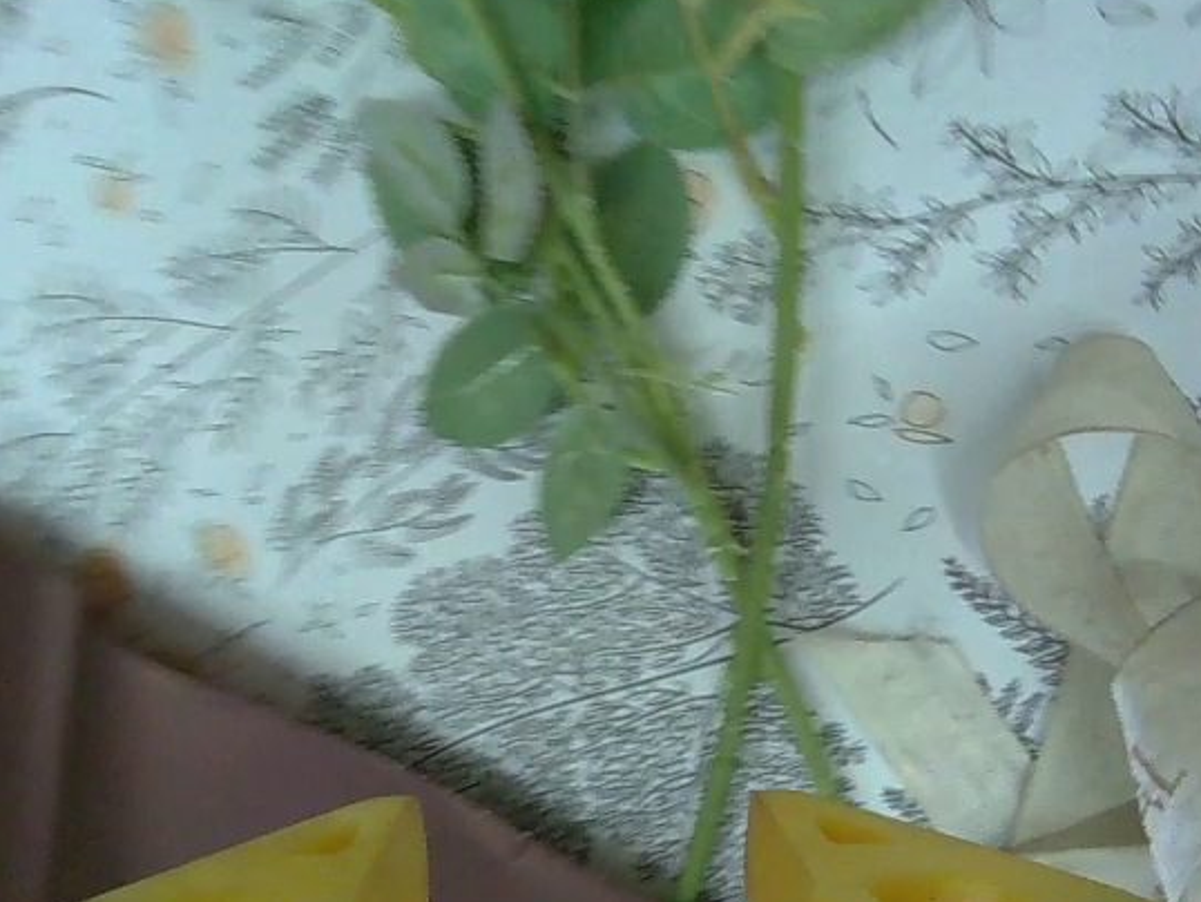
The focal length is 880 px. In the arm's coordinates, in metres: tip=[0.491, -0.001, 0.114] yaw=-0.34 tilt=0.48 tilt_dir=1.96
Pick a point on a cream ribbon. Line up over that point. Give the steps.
Cream ribbon: pixel (1166, 717)
Spot straight below the gripper: (732, 631)
Error right in the image ≈ 0.072 m
Error up in the image ≈ -0.003 m
Image right, in the arm's axes = (cos(yaw), sin(yaw)) = (cos(-0.34), sin(-0.34)) = (0.943, -0.333)
Image up, in the arm's axes = (-sin(yaw), cos(yaw)) = (0.333, 0.943)
Move = error right × image right + error up × image up = 0.072 × (0.943, -0.333) + (-0.003) × (0.333, 0.943) = (0.067, -0.027) m
New position = tip + move = (0.491, -0.001) + (0.067, -0.027) = (0.558, -0.028) m
Distance to move = √(0.067² + (-0.027)²) = 0.072 m
Already lined up (within 0.02 m)? 0.072 ≥ 0.02, so no
